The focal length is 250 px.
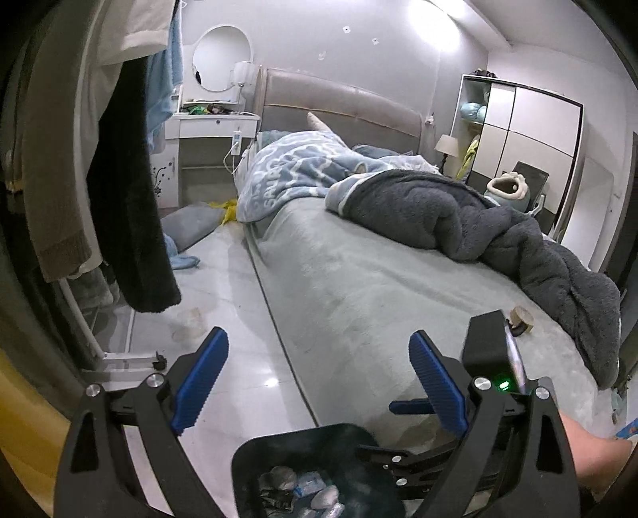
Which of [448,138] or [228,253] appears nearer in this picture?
[228,253]

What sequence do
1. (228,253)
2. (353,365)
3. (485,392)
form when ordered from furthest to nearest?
(228,253), (353,365), (485,392)

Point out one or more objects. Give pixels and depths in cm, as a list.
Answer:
- dark blanket (478, 223): 49.7 cm

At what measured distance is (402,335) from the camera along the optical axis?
315 mm

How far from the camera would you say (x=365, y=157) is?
2.362ft

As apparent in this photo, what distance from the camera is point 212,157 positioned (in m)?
1.501

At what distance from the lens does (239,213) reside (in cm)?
105.9

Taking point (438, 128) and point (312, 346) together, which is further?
point (438, 128)

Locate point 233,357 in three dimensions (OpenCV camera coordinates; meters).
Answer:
(-0.258, 0.293, 0.694)

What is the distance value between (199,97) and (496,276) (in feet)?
6.131

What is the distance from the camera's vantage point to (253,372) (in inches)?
26.15

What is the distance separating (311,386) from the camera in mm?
495

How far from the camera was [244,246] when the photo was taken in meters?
1.266

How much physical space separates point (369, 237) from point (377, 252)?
0.219 feet

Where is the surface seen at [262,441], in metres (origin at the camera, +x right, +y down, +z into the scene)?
(-0.078, 0.254, 0.277)

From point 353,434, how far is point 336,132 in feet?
5.906

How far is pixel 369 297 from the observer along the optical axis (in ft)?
1.255

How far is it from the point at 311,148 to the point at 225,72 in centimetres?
107.4
